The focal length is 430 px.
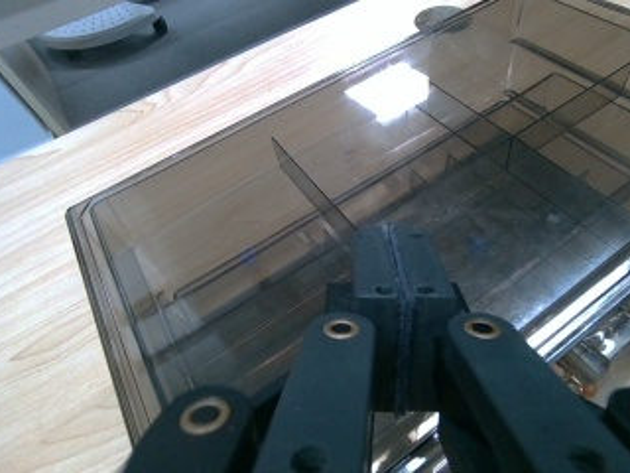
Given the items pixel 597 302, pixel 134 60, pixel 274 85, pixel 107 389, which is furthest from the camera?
pixel 134 60

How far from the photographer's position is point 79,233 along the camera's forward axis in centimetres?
14.8

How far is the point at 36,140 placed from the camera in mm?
1212

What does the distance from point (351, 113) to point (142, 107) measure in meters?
0.237

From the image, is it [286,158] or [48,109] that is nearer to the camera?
[286,158]

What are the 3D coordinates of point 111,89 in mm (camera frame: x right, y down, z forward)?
(-666, -482, 1442)

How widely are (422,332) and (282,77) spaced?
319 mm

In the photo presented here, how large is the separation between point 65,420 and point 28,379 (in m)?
0.037

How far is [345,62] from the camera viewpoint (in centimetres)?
35.5

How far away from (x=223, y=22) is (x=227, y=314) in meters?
1.615

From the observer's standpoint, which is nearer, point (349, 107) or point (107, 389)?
point (349, 107)

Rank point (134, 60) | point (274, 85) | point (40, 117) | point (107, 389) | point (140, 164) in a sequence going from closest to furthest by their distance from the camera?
point (107, 389) → point (140, 164) → point (274, 85) → point (40, 117) → point (134, 60)

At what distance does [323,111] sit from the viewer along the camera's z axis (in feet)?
0.605

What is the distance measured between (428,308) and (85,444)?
0.664 feet

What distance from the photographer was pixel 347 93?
7.25 inches

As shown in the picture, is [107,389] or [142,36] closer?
[107,389]

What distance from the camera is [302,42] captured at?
0.383 m

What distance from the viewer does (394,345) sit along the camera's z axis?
0.079 m

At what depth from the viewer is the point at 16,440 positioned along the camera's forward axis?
21.6 cm

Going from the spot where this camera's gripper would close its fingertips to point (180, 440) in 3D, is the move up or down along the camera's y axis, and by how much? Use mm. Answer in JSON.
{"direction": "down", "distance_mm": 17}

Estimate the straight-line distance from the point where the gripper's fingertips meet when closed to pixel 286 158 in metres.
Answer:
0.094

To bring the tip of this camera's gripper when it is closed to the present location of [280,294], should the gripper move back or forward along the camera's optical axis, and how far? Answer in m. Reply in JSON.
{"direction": "forward", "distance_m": 0.112}

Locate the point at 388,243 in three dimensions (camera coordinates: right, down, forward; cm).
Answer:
(1.7, 0.2, 9.9)

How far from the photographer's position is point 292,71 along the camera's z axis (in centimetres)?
35.9

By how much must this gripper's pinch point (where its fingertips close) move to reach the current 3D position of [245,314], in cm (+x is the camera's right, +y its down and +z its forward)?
(-5.2, 3.2, 10.7)

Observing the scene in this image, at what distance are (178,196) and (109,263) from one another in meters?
0.043

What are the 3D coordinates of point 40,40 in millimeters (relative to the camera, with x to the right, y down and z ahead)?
(-979, -701, 1585)
